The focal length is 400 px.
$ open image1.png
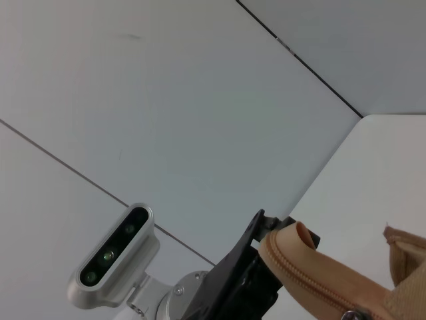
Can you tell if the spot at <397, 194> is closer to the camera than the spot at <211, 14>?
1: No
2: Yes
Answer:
2
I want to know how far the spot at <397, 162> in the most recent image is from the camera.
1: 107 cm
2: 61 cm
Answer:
2
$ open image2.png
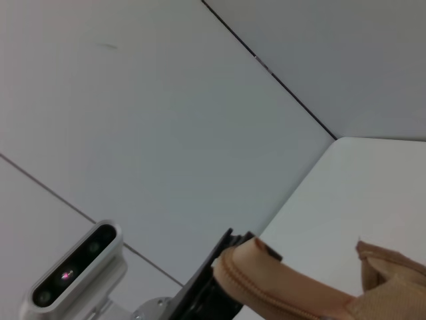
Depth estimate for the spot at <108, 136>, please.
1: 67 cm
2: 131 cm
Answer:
1
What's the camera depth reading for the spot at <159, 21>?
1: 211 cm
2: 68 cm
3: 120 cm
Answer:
2
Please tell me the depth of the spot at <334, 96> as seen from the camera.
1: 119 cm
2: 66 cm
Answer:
2
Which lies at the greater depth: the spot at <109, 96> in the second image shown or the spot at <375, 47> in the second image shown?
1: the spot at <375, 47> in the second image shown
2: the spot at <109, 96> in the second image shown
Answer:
2
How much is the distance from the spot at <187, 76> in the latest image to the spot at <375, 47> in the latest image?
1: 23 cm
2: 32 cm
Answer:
2
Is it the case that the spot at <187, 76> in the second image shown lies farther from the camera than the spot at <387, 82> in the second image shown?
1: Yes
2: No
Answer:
1
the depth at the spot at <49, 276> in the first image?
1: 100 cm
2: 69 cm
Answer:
2
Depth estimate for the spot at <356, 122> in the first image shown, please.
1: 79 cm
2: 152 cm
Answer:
1
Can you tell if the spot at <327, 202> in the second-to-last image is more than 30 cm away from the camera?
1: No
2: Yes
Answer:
2
